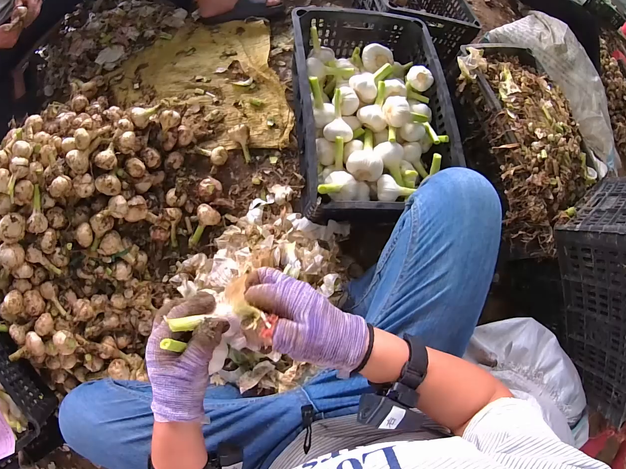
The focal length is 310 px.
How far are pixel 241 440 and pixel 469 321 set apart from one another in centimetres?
34.8

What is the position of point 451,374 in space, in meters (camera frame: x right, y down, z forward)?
(0.147, 0.136, 0.264)

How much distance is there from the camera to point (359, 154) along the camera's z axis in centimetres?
52.2

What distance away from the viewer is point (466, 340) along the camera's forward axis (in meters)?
0.379

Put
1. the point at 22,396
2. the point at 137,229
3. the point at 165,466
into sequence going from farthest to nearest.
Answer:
the point at 137,229, the point at 22,396, the point at 165,466

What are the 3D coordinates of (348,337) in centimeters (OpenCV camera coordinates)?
(3.3, 8.9, 25.7)

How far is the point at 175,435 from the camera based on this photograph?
0.229 metres

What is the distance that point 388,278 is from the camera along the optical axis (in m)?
0.426

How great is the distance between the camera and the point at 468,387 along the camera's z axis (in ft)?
0.851

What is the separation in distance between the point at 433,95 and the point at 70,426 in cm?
90.9

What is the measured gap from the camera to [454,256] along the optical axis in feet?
1.175

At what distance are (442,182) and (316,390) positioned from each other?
1.068 feet

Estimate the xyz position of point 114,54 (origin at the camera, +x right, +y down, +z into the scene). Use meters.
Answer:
(-0.622, -0.626, 0.728)

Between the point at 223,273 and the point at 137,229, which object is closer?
the point at 223,273

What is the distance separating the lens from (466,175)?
14.43 inches

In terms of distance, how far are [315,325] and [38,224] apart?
577 mm

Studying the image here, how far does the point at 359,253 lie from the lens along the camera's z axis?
728 millimetres

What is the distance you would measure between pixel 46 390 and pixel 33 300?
260 millimetres

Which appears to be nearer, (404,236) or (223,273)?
(404,236)

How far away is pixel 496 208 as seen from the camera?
1.195 ft

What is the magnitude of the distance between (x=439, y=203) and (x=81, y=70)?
1.103 metres

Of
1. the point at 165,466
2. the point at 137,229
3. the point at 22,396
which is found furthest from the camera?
the point at 137,229
